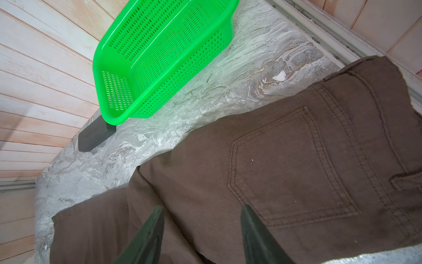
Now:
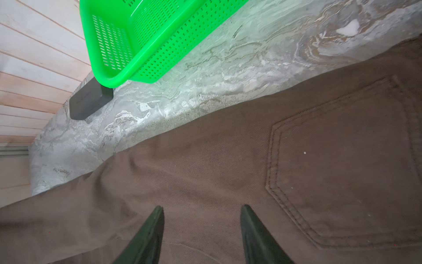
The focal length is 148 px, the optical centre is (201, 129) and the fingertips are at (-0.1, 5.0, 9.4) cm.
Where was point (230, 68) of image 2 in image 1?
[205, 104]
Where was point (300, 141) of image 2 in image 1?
[249, 152]
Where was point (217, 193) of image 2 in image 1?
[199, 194]
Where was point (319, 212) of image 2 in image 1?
[264, 201]
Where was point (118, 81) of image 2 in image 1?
[121, 120]
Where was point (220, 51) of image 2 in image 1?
[198, 92]
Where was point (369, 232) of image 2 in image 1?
[296, 213]
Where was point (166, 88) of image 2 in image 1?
[158, 122]
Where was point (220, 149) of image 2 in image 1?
[201, 160]
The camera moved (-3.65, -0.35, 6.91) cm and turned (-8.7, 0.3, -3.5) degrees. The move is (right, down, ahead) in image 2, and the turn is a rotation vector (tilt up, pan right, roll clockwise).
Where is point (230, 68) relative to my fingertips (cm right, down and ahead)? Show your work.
Match in image 1: (205, 104)
Lens distortion: small
Without the rotation = (205, 104) rotated by (8.7, -0.3, 3.5) degrees = (207, 80)
Disparity in x = 207 - 230 = -23 px
Pixels from centre = 207 - 201 = 6 px
Depth = (focal length * move right - pixels from centre * move ahead) / disparity = (148 * (-3.65) - 6 * 6.91) / (-23) = (-540.2 - 41.46) / (-23) = -581.66 / (-23) = 25.3 cm
Right of the camera: about 5.0 cm
Down from the camera: about -9.8 cm
From the fingertips = (right, down, depth) - fingertips = (5.0, -9.8, 25.3) - (-0.1, 5.0, 9.4) = (5.1, -14.8, 15.9) cm
If I closed now, would that point be between the fingertips? no
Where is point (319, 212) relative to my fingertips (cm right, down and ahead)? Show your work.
Match in image 1: (264, 201)
Lens distortion: small
Without the rotation = (264, 201) rotated by (8.7, -0.3, 3.5) degrees = (256, 178)
Disparity in x = 256 - 319 = -63 px
Pixels from centre = 256 - 201 = 55 px
Depth = (focal length * move right - pixels from centre * move ahead) / disparity = (148 * (-3.65) - 55 * 6.91) / (-63) = (-540.2 - 380.05) / (-63) = -920.25 / (-63) = 14.6 cm
Right of the camera: about 11.7 cm
Down from the camera: about 7.6 cm
From the fingertips = (right, down, depth) - fingertips = (11.7, 7.6, 14.6) - (-0.1, 5.0, 9.4) = (11.8, 2.6, 5.2) cm
If I closed now, would that point be between the fingertips? no
